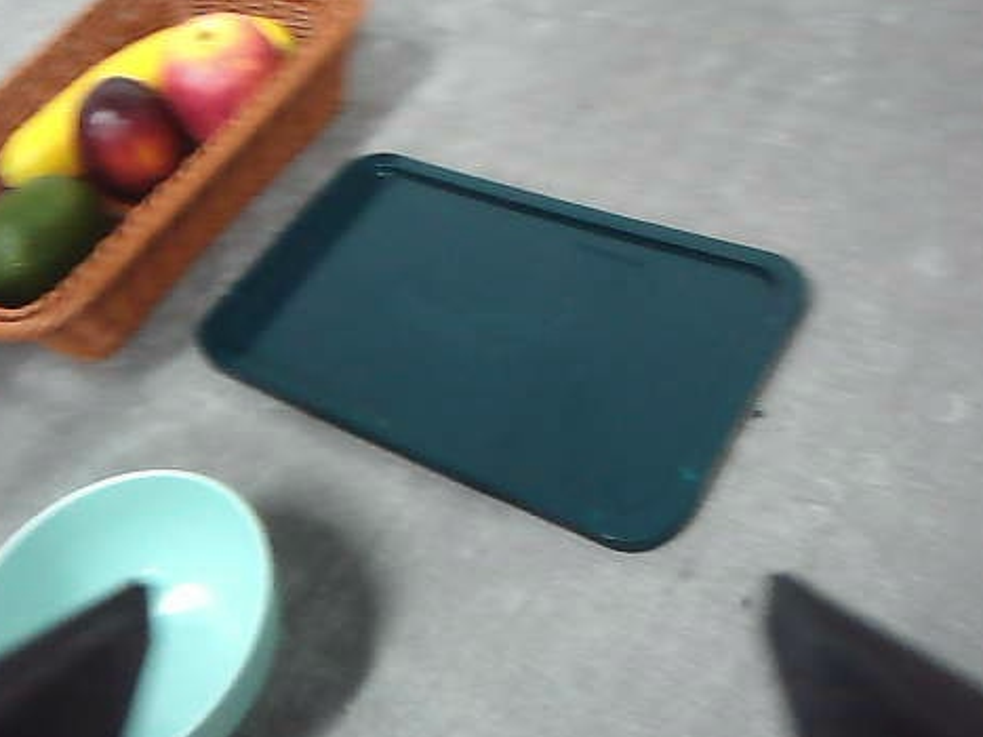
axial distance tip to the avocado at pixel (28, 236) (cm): 37.3
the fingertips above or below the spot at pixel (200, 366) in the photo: below
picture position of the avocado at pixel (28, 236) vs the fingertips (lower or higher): higher
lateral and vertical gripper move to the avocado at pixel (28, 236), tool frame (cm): left: 21.8, down: 3.6
